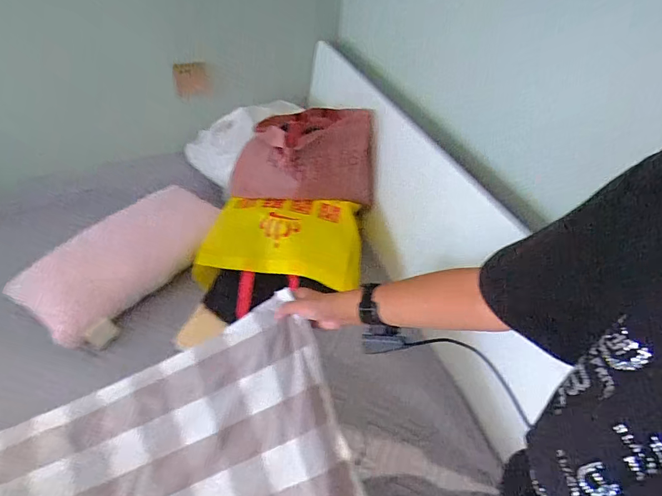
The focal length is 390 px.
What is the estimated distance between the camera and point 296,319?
645 mm

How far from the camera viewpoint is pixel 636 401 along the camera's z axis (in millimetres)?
281

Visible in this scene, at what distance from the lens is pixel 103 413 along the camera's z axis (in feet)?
2.133

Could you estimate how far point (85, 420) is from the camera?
0.649m

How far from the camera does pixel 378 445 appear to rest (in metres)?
0.751

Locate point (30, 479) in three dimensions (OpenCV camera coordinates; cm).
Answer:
(-46.8, 36.2, 62.6)

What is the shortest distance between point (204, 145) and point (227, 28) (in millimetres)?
356

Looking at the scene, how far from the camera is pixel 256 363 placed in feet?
2.112

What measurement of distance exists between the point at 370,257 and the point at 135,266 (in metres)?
0.571

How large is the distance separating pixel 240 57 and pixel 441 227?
67.4 centimetres

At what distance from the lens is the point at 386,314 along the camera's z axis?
0.550 m

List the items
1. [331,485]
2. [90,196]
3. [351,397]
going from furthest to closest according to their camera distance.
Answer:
[90,196] → [351,397] → [331,485]

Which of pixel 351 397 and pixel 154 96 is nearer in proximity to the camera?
pixel 351 397

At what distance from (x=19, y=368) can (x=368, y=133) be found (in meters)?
0.904

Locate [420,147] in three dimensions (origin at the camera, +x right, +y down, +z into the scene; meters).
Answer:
(0.197, -0.222, 0.853)

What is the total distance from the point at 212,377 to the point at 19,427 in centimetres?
33.3

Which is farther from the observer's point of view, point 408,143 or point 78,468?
point 408,143

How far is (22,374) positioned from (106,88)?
2.755ft

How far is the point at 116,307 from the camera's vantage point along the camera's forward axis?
86.4 cm

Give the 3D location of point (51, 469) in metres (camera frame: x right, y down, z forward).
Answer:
(-0.438, 0.349, 0.630)

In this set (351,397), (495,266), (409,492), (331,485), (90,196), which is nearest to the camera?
(495,266)

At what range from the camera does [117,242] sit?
91.2cm

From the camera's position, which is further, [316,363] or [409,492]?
[409,492]
